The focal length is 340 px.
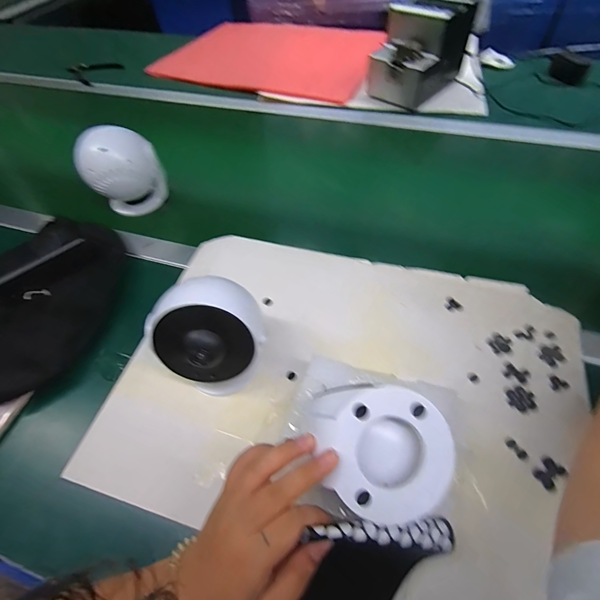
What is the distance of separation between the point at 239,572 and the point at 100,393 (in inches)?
11.69

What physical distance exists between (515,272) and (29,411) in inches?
50.40

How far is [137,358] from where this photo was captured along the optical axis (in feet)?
1.340

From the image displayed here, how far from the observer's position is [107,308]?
17.23 inches

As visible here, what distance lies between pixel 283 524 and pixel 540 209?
1.204 m

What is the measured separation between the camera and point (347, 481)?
0.224 meters

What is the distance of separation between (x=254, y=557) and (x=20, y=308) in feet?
1.393

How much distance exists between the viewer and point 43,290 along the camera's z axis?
463 millimetres

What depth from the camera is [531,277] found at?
3.673ft

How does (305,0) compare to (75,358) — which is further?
(305,0)

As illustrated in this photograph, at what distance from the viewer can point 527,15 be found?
861 mm

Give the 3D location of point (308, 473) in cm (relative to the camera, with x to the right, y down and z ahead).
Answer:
(0.5, 11.1, 21.8)

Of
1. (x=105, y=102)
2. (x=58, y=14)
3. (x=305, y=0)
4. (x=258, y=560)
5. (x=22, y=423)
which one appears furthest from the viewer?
(x=58, y=14)

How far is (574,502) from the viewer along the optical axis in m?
0.215

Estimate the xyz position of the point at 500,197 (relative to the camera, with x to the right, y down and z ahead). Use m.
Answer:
(0.635, -0.324, 1.081)

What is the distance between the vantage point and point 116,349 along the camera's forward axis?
42.5 cm

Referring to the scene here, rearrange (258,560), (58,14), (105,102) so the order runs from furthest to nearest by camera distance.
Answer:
(58,14) → (105,102) → (258,560)

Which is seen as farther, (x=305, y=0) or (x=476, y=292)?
(x=305, y=0)

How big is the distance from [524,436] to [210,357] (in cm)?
31.6

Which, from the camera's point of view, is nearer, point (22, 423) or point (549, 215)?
point (22, 423)

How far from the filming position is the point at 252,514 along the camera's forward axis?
21.6 centimetres

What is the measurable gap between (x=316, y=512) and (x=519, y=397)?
10.29 inches

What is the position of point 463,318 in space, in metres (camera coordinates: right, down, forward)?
(0.199, 0.022, 0.416)
